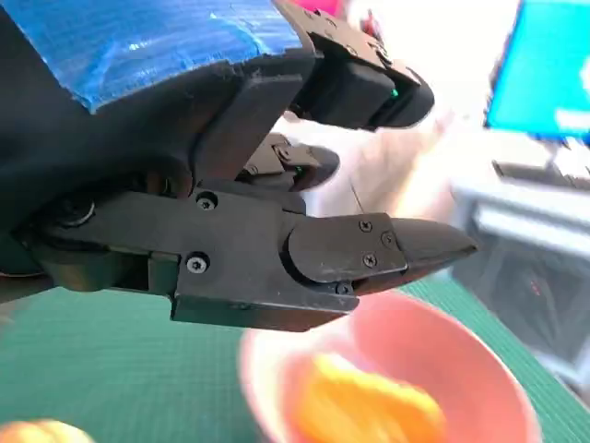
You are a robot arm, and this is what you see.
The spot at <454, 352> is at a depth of 28.6 centimeters.
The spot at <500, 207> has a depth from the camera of 91.6 centimeters.
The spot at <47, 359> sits 32.6 centimeters from the camera.
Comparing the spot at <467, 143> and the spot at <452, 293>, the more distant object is the spot at <467, 143>.
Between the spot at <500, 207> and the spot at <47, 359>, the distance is 97.0 centimeters.
